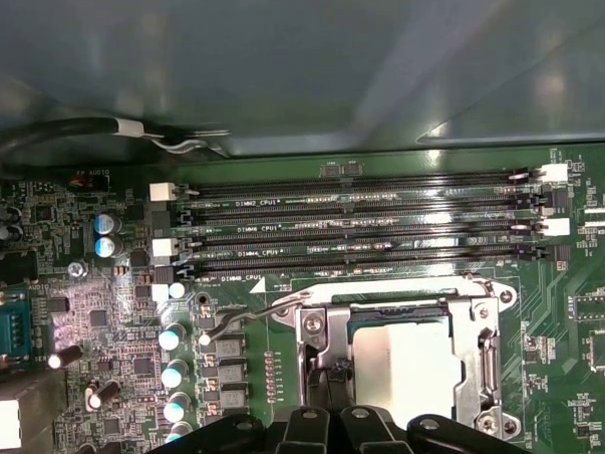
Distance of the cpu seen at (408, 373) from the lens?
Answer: around 16.0 cm
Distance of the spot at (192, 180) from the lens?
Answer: around 16.4 cm
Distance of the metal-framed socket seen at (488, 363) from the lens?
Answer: around 16.3 cm
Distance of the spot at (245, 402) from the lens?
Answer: around 16.2 cm
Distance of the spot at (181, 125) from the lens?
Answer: around 12.7 cm
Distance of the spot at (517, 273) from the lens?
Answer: around 17.0 cm
